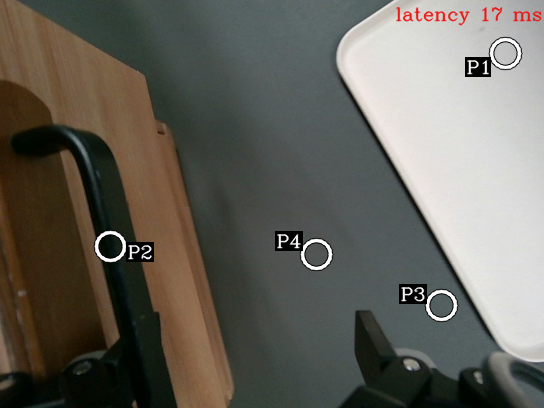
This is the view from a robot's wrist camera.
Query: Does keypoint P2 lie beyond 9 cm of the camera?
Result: yep
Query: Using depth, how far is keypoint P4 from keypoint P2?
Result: ~27.7 cm
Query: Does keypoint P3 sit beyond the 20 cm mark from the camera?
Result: yep
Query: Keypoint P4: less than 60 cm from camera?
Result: yep
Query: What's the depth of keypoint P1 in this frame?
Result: ~31.7 cm
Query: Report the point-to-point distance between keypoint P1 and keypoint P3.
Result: ~26.0 cm
